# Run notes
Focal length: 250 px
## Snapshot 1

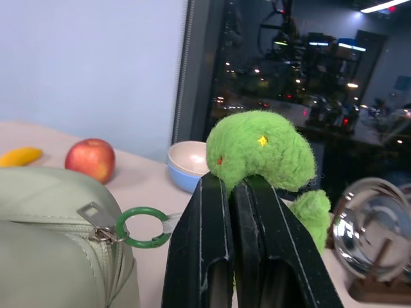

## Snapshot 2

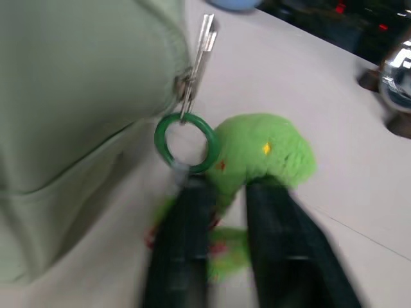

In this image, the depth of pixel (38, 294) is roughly 110 millimetres.
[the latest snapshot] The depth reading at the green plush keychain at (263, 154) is 91 millimetres.
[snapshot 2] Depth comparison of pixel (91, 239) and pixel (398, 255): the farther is pixel (398, 255).
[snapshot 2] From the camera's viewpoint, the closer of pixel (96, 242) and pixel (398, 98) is pixel (96, 242).
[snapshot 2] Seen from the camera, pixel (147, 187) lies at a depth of 159 millimetres.
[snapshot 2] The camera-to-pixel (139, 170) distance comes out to 164 millimetres.
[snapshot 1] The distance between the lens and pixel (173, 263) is 59 millimetres.
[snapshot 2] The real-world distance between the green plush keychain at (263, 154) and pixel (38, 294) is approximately 114 millimetres.
